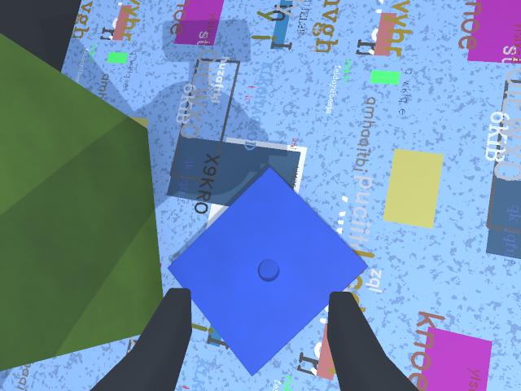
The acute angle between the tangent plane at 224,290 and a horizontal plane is 0 deg.
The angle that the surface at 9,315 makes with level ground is 90 deg.
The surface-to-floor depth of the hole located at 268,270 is 0.006 m.
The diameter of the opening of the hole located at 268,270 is 0.019 m.
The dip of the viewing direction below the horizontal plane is 72 deg.
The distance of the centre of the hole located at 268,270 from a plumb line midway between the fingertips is 0.052 m.
